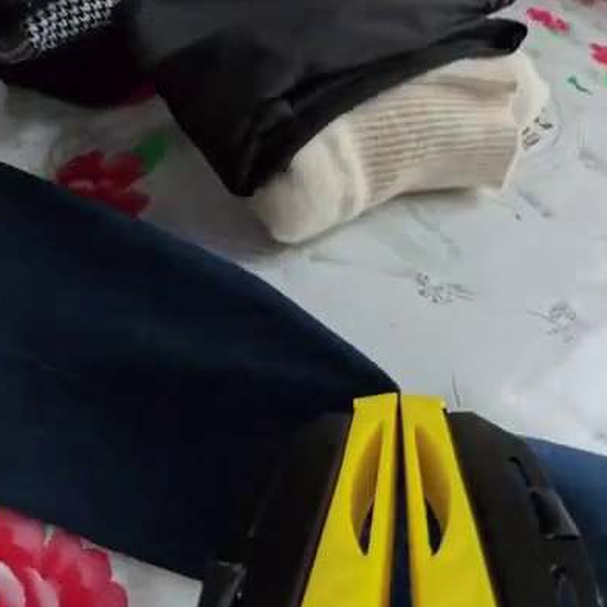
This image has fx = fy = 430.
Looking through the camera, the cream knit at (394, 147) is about 29.1 cm away.
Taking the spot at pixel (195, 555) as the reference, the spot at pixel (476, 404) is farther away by 4.0 cm.
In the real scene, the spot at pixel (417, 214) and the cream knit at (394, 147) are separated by 6.7 cm, point to point.
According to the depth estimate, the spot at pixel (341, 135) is 27.7 cm from the camera.
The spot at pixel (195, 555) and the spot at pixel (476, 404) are 20.1 cm apart.
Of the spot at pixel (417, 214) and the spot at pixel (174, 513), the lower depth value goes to the spot at pixel (174, 513).
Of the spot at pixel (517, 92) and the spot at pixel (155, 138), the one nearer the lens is the spot at pixel (517, 92).
